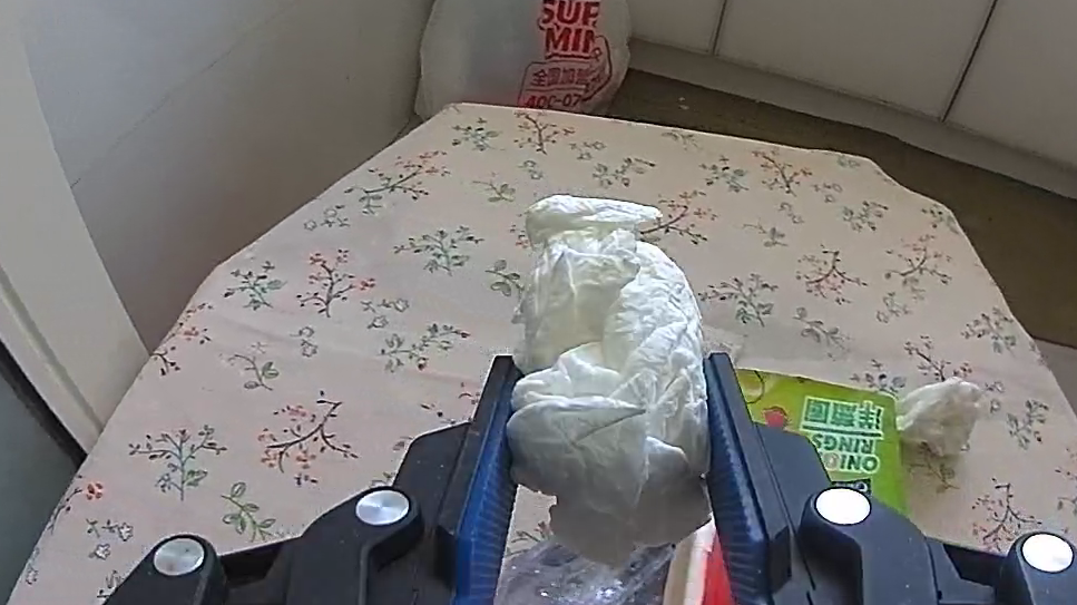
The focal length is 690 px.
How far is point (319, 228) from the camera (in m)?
0.443
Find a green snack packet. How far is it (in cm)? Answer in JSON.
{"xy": [835, 430], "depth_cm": 33.0}
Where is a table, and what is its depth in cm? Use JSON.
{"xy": [356, 254], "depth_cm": 43.1}
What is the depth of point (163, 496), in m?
0.276
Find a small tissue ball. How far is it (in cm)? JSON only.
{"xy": [939, 413], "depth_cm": 34.6}
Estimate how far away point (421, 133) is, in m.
0.539
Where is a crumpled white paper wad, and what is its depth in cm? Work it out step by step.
Position in the image: (606, 364)
Edges: (516, 382), (703, 377)
Apparent span = sqrt((703 - 516)**2 + (382 - 377)**2) = 187 px
Real span ~ 3.1 cm
Depth = focal length * real span / apparent span = 690 * 3.1 / 187 = 11.4 cm
